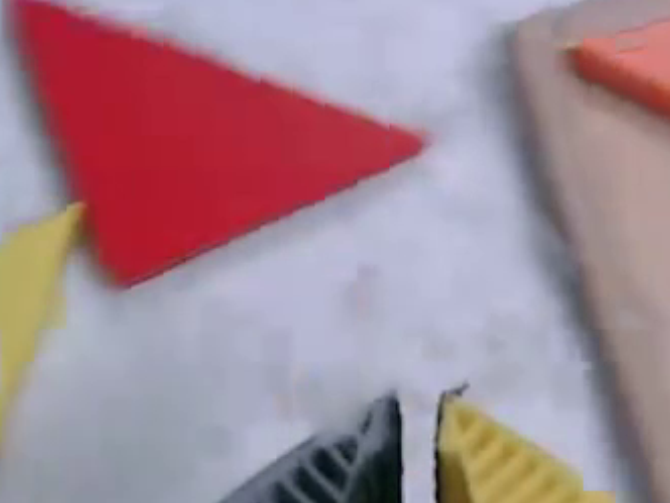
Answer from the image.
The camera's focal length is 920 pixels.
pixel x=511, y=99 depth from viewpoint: 7.9 inches
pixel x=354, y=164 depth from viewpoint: 7.8 inches
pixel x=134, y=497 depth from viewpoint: 7.5 inches
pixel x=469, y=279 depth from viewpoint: 7.7 inches
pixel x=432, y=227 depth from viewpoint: 7.8 inches
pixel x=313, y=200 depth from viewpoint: 7.8 inches
